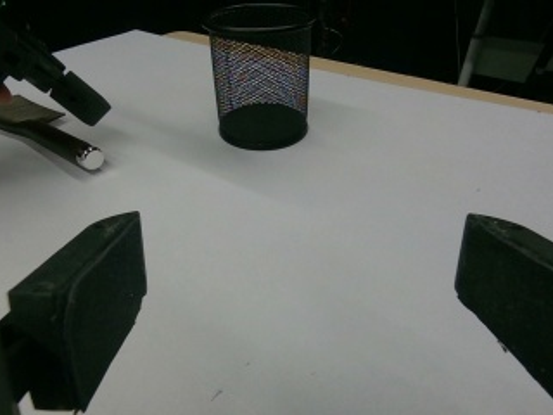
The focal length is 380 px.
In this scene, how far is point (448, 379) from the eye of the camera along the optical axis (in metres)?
0.170

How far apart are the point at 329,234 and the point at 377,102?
0.694 feet

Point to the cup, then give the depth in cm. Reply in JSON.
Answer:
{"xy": [261, 73], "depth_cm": 28.2}

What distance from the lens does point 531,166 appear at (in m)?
0.301

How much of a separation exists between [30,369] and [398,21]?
1906 millimetres

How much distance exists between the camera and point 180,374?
0.172 m

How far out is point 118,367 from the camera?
6.85 inches

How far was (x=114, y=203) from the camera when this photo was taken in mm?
269

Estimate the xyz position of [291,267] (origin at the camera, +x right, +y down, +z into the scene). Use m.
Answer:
(0.009, 0.035, 0.222)

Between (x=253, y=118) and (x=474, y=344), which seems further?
(x=253, y=118)

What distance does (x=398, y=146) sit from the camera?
1.075ft

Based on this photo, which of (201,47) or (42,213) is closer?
(42,213)

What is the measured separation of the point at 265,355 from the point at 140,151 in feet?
0.723

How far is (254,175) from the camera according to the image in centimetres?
29.5

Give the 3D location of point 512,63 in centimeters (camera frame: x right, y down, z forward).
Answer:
(87.5, -53.6, 140.5)

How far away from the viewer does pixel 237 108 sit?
0.305m

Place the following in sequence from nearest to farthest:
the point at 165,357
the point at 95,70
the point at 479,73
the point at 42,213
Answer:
1. the point at 165,357
2. the point at 42,213
3. the point at 95,70
4. the point at 479,73

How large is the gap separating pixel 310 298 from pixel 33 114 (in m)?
0.332
